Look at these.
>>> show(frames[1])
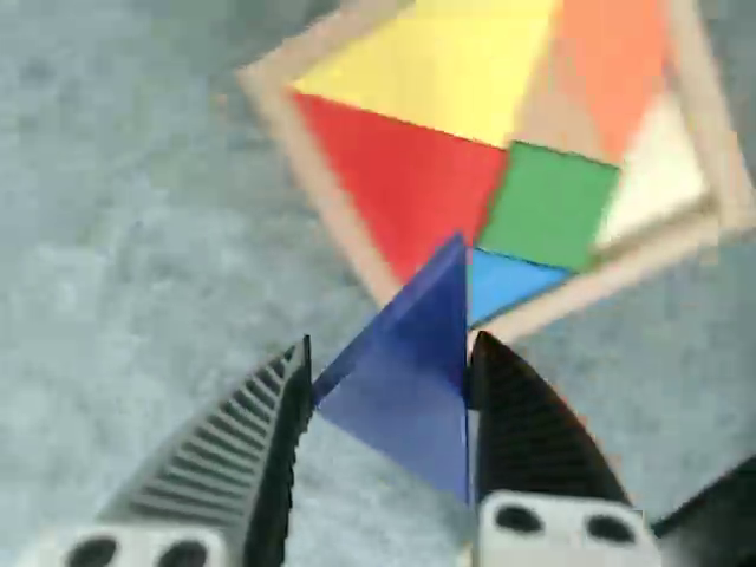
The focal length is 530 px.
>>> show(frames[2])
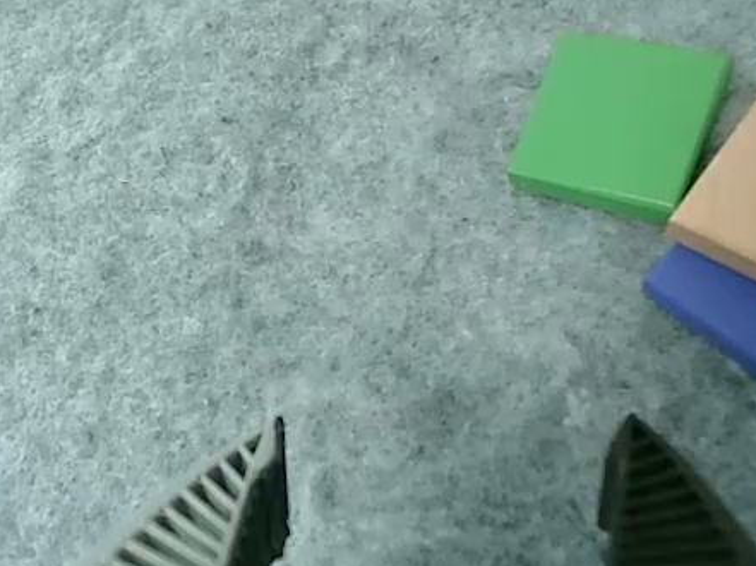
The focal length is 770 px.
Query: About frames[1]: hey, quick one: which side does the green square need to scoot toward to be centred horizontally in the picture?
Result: left
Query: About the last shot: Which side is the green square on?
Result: right
